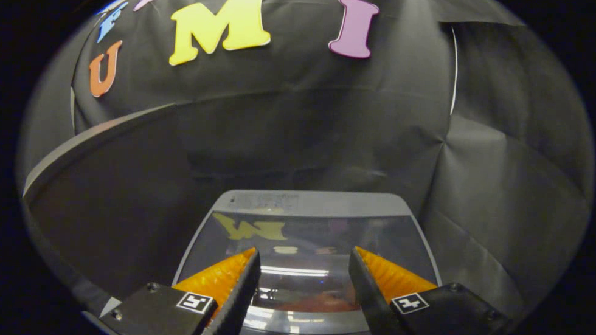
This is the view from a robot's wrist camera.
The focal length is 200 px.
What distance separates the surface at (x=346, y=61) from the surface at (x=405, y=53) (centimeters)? 18.2 cm
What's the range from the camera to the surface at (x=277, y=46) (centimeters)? 41.4 cm
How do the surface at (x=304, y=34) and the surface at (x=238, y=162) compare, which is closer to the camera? the surface at (x=304, y=34)
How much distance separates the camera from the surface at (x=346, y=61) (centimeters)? 44.3 cm
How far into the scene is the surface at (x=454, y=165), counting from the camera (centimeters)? 44.1 cm
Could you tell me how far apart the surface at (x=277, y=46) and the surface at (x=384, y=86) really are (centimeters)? 31.8 cm
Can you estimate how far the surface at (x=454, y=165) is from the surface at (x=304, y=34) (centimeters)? 59.6 cm
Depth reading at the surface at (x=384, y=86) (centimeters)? 46.9 cm
